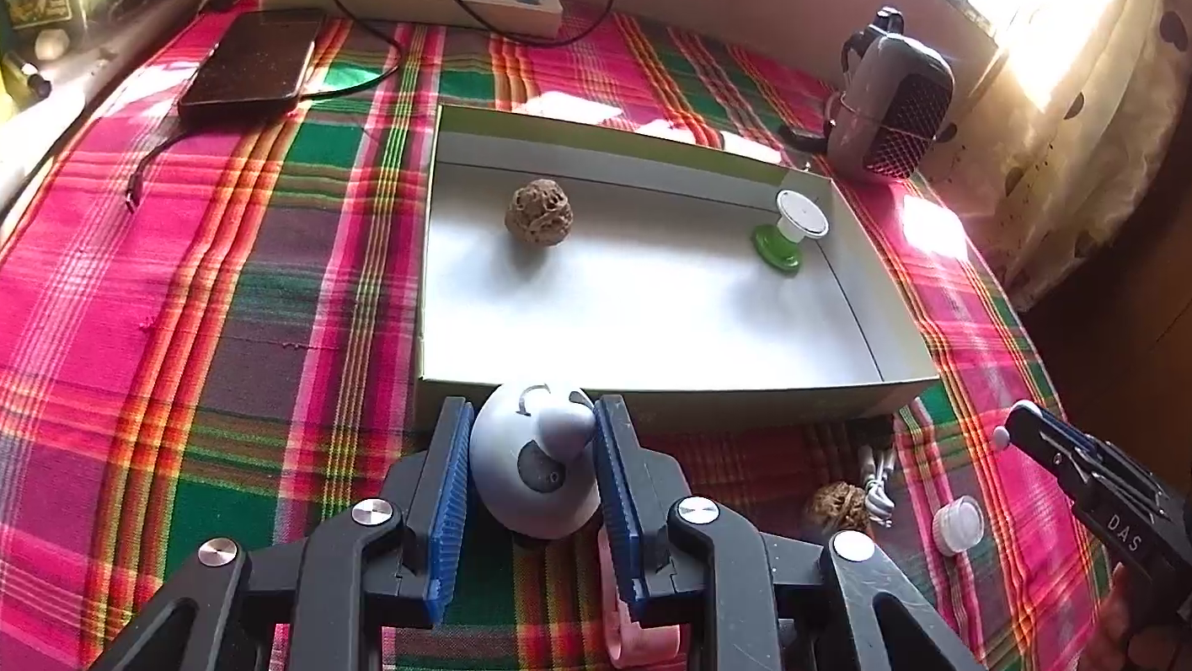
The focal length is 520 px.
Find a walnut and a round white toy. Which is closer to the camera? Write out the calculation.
Walnut: pixel (537, 218), depth ≈ 21.5 cm
Round white toy: pixel (532, 469), depth ≈ 10.9 cm
Compare the depths: 10.9 < 21.5
Closer to the camera: round white toy
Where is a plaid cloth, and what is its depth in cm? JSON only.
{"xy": [186, 370], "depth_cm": 15.9}
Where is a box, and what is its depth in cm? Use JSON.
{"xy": [659, 305], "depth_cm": 23.0}
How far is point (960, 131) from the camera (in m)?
0.589
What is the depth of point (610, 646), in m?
0.130
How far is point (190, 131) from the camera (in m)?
0.236
